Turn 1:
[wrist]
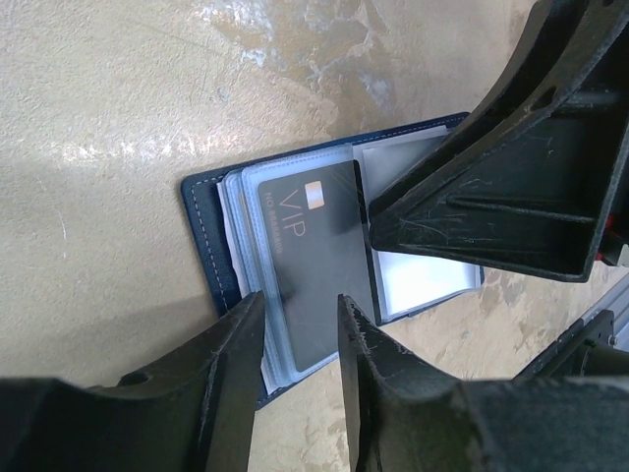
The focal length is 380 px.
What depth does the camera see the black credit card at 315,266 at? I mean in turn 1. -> 165 millimeters.
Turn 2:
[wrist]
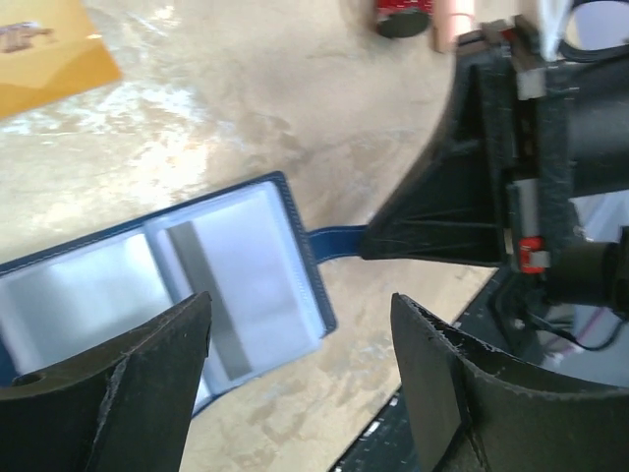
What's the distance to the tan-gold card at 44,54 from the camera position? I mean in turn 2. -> 165 millimeters.
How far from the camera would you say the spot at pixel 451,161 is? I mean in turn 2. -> 171 millimeters.
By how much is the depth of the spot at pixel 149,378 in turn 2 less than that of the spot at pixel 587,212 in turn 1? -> 37 millimeters.
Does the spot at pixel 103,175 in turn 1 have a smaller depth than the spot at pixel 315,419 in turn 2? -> Yes.
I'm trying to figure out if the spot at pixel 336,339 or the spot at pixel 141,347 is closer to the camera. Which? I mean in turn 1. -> The spot at pixel 141,347.
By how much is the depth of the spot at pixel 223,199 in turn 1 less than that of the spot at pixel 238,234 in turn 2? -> 50 millimeters.
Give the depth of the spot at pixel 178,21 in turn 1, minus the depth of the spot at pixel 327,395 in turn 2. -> -114 millimeters.
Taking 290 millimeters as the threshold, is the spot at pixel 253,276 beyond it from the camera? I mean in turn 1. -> No.
